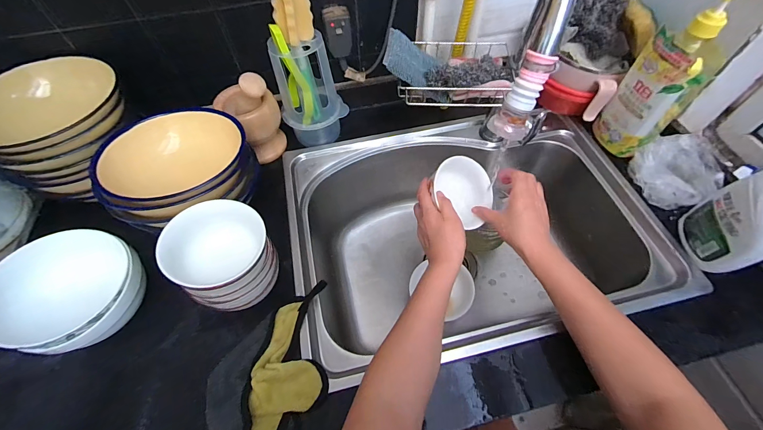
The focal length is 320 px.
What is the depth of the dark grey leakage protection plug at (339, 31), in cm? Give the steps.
Edge pixels: (334, 4), (343, 58)
Physical span ~ 9.0 cm
Span in the image = sqrt((343 - 334)**2 + (58 - 4)**2) = 55 px
Distance from the camera = focal length * physical span / span in the image = 320 * 9.0 / 55 = 52.4 cm
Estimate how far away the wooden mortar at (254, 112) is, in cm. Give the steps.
Edge pixels: (223, 89), (280, 157)
Physical span ~ 15.3 cm
Span in the image = sqrt((280 - 223)**2 + (157 - 89)**2) = 89 px
Distance from the camera = focal length * physical span / span in the image = 320 * 15.3 / 89 = 55.0 cm
